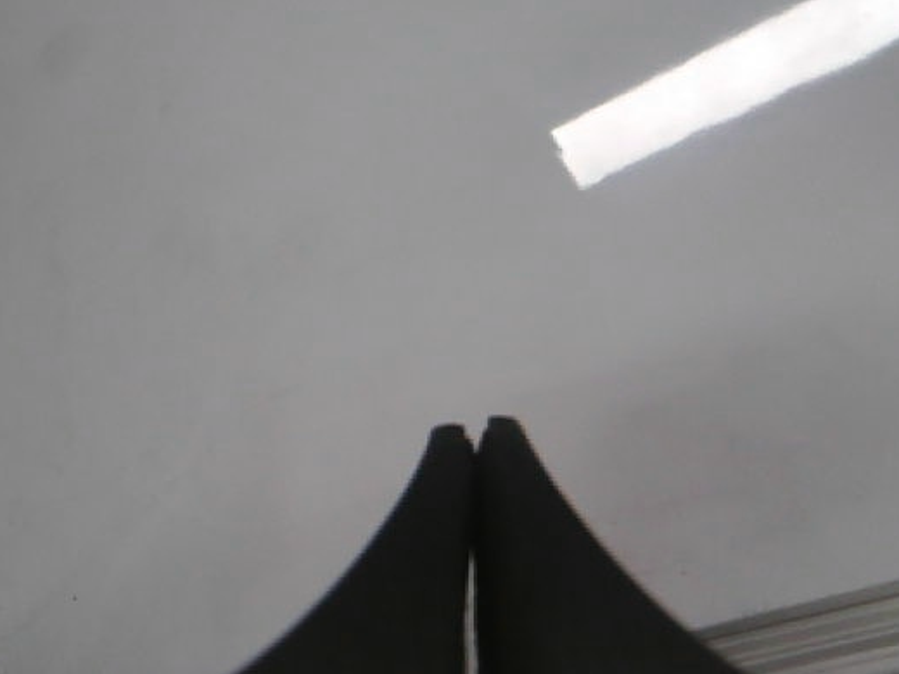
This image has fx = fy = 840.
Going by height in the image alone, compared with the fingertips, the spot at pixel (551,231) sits higher.
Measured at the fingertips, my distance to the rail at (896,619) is 11.4 centimeters.
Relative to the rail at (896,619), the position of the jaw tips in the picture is higher.
